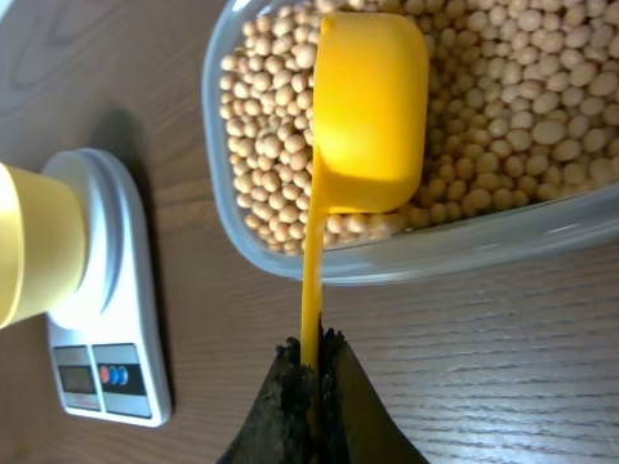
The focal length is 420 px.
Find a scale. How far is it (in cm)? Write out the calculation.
Pixel: (103, 334)
Opposite edges: (78, 150), (116, 421)
Span in pixels = sqrt((116 - 78)^2 + (421 - 150)^2) = 274 px
Real span ≈ 21.3 cm
Depth = focal length * real span / span in pixels = 420 * 21.3 / 274 = 32.6 cm
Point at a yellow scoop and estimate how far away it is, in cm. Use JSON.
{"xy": [373, 58], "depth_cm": 11.9}
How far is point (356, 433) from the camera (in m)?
0.060
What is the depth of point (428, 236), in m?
0.118
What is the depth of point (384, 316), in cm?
20.4
